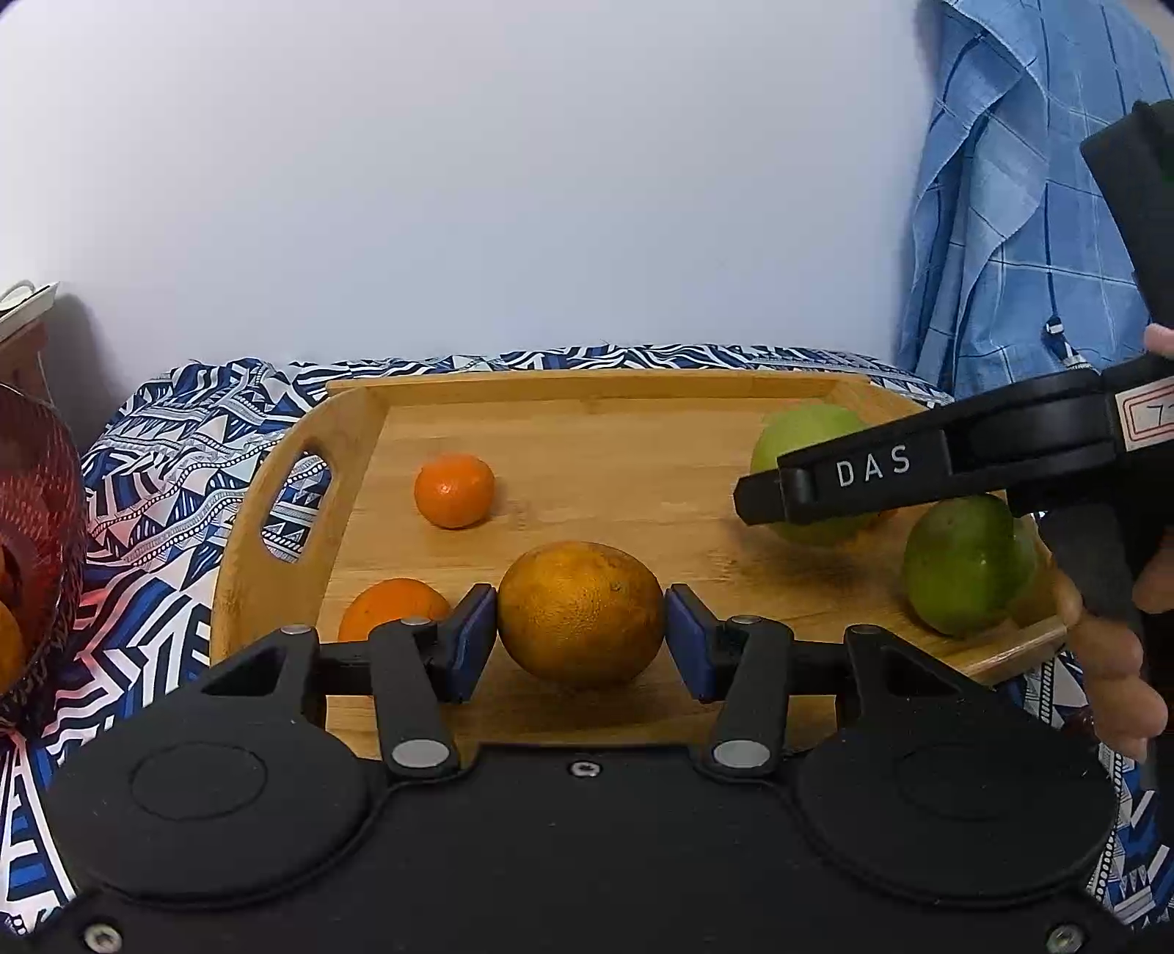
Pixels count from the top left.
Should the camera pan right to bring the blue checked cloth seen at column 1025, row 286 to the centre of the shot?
yes

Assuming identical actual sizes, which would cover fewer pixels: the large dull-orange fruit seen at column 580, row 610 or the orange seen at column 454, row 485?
the orange

